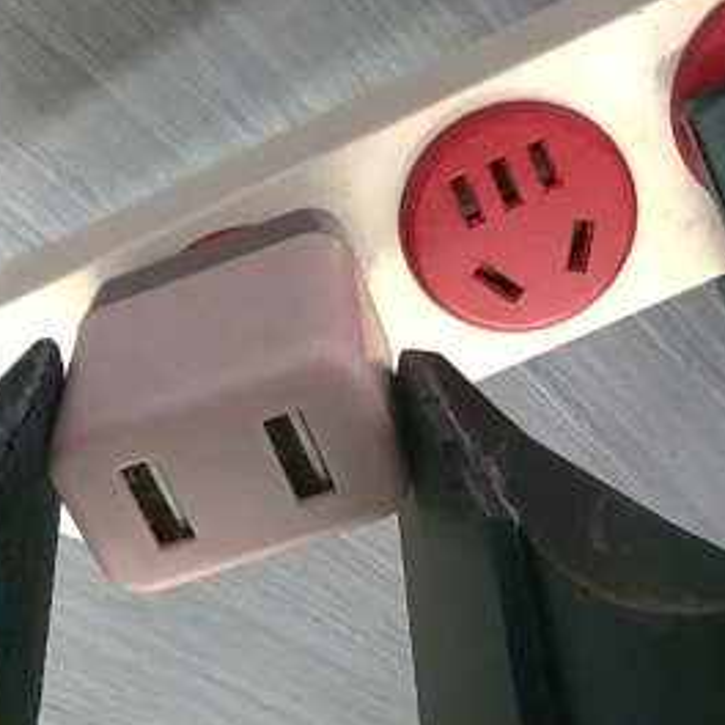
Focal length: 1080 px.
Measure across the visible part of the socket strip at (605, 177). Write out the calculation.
Physical size ≈ 5.1 cm
Edge pixels: (530, 16), (661, 298)
Size in pixels = sqrt((661 - 530)^2 + (298 - 16)^2) = 311 px
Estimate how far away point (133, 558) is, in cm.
13.0
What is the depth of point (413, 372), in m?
0.13
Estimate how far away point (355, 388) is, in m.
0.12
